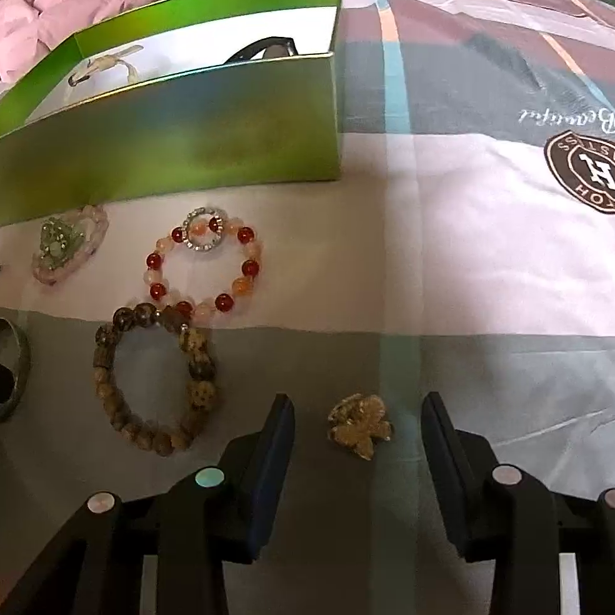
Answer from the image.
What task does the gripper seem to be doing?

Picking up a piece of jewelry

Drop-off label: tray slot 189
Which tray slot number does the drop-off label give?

Slot 189

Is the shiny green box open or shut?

Open

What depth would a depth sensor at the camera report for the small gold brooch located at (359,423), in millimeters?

127 millimeters.

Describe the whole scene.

Several pieces of jewelry, including beaded bracelets and a small gold flower-shaped piece, lie on a striped cloth. A shiny green box with a few items inside sits behind them. The black jaws of a gripper reach in from the bottom of the view.

